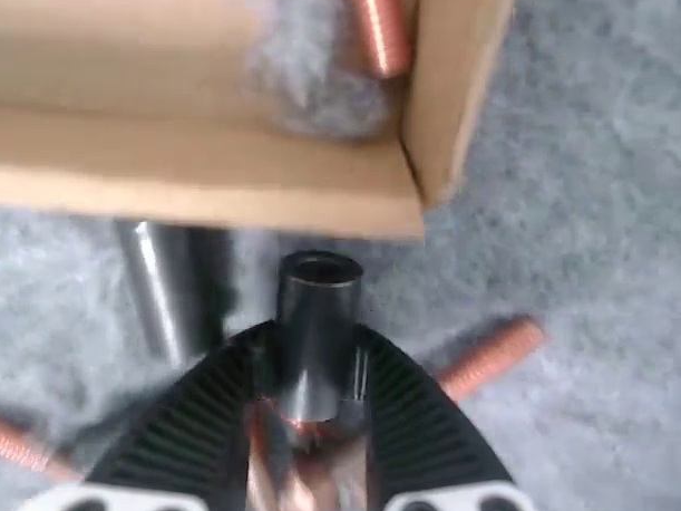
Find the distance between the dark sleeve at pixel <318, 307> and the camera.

Estimated at 11 cm.

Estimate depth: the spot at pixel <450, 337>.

13 cm, roughly.

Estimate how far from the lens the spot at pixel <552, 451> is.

Somewhere near 14 cm.

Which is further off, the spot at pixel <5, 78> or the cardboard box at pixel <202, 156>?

I'd go with the spot at pixel <5, 78>.

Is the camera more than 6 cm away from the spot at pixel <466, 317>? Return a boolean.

True

